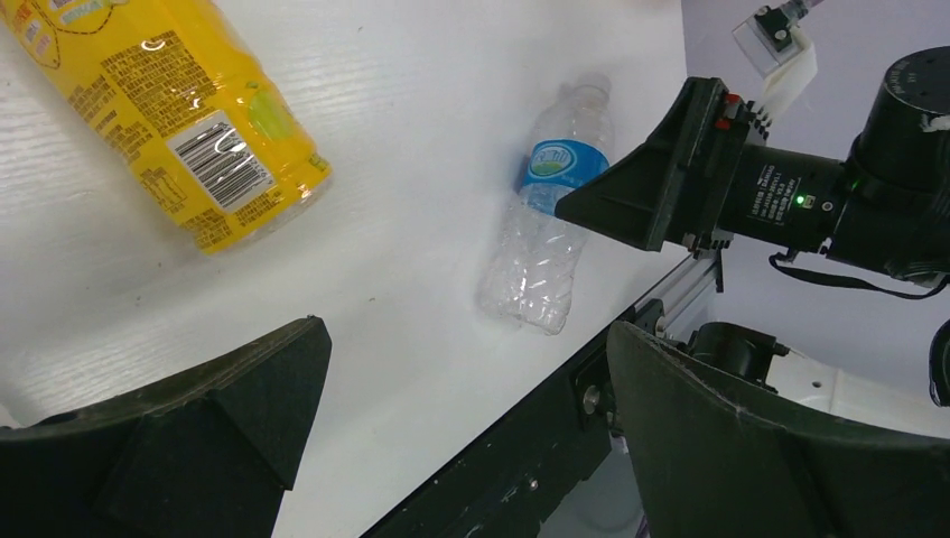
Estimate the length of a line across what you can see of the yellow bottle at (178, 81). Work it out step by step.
Physical span ≈ 6.2 cm
Opposite edges: (106, 143), (234, 35)
Span in pixels = √((234 - 106)² + (143 - 35)²) = 167 px
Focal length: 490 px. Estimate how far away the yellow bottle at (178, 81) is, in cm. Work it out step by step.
Distance from the camera = focal length × physical span / span in pixels = 490 × 6.2 / 167 = 18.2 cm
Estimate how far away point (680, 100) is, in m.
0.268
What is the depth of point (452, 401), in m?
0.367
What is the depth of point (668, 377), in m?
0.100
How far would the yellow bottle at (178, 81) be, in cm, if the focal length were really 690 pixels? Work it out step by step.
Distance from the camera = focal length × physical span / span in pixels = 690 × 6.2 / 167 = 25.6 cm
